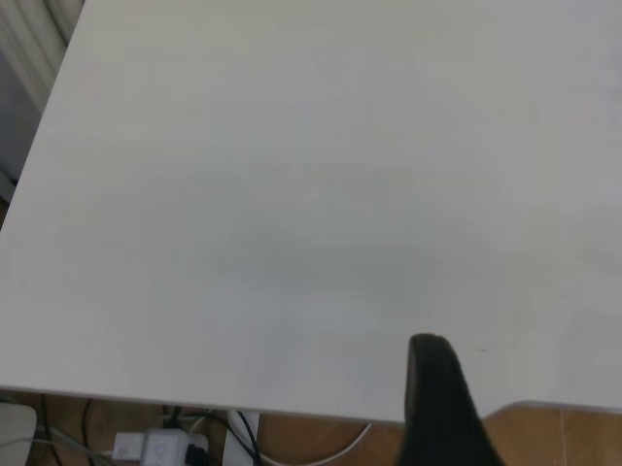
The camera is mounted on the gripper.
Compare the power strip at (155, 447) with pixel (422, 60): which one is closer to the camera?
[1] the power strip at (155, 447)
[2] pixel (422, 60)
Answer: 2
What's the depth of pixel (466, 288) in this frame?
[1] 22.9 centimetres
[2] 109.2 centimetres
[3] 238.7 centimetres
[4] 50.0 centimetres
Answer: 4
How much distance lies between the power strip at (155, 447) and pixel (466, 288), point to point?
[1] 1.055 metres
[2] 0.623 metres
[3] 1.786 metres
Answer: 1
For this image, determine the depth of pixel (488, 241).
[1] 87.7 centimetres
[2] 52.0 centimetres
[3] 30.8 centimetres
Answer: 2
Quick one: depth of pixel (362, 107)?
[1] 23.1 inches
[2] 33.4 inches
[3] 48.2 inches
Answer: 1
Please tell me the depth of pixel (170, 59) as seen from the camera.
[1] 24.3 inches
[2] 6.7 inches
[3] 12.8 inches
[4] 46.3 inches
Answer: 1
